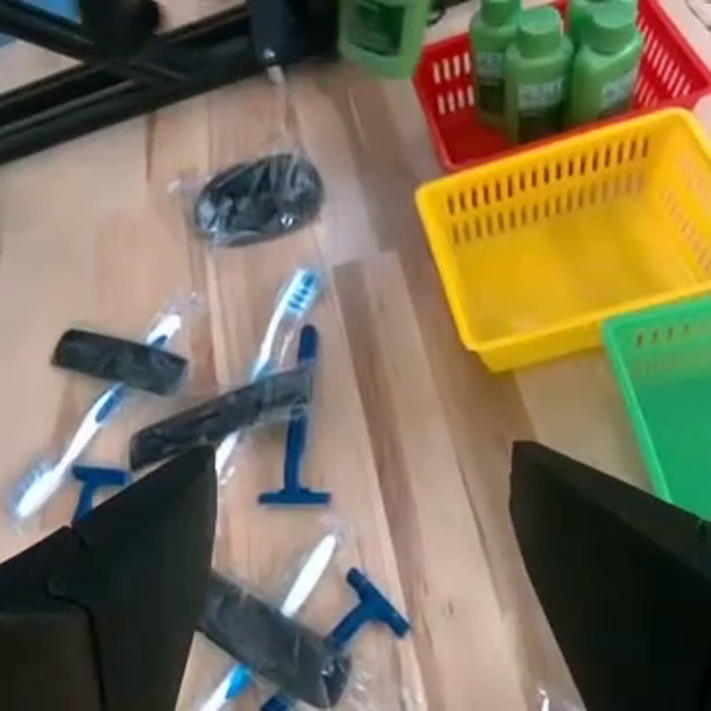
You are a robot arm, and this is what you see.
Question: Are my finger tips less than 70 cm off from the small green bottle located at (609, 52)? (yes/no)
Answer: Yes

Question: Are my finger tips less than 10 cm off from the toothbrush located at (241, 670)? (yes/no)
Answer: No

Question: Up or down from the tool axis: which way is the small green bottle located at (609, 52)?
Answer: Up

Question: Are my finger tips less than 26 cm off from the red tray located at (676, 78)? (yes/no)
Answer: No

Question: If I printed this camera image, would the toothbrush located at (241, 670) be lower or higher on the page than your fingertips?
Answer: Lower

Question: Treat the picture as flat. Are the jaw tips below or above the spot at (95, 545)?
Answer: Above

